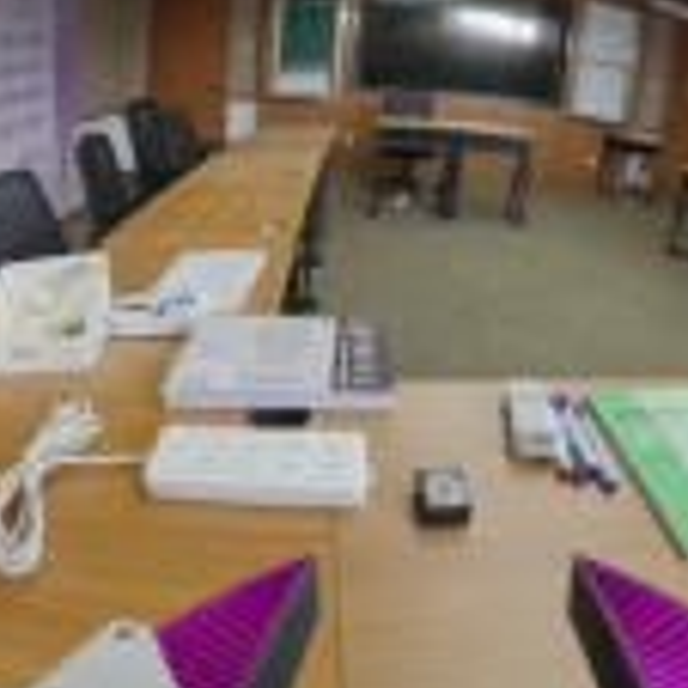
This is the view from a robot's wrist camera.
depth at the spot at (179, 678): 0.09 m
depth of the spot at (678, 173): 5.61 m
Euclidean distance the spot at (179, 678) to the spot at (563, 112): 6.30 m
